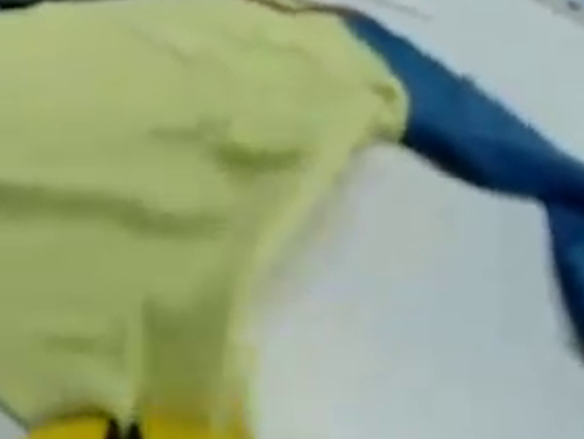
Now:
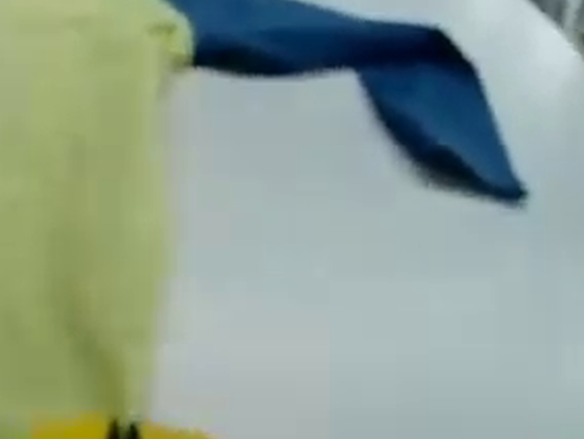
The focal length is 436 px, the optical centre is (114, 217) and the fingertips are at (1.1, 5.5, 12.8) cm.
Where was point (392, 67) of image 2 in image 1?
[576, 212]
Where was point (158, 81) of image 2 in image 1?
[356, 141]
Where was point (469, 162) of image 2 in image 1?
out of view
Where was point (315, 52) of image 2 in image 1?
[514, 172]
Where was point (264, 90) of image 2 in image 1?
[451, 189]
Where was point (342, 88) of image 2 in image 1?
[526, 216]
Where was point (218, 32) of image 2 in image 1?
[431, 115]
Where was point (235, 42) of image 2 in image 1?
[444, 132]
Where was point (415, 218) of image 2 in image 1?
[542, 374]
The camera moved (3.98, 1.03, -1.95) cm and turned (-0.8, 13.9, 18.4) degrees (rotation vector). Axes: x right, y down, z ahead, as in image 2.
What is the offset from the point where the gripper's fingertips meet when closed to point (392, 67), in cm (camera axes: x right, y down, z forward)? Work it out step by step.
Match in image 1: (576, 212)
Lens distortion: too large to triangulate
Depth by eye ≈ 22.4 cm
Right of the camera ≈ 17.7 cm
Down from the camera ≈ -9.6 cm
From the fingertips = (right, down, depth) - fingertips = (17.7, -9.6, 22.4) - (1.1, 5.5, 12.8) = (16.6, -15.1, 9.6) cm
If I closed now, would that point be between the fingertips? no
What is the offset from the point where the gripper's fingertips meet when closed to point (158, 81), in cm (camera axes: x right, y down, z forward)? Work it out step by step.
Match in image 1: (356, 141)
Lens distortion: too large to triangulate
Depth by eye ≈ 23.3 cm
Right of the camera ≈ 2.5 cm
Down from the camera ≈ -7.6 cm
From the fingertips = (right, down, depth) - fingertips = (2.5, -7.6, 23.3) - (1.1, 5.5, 12.8) = (1.4, -13.1, 10.5) cm
If I closed now, would that point be between the fingertips? no
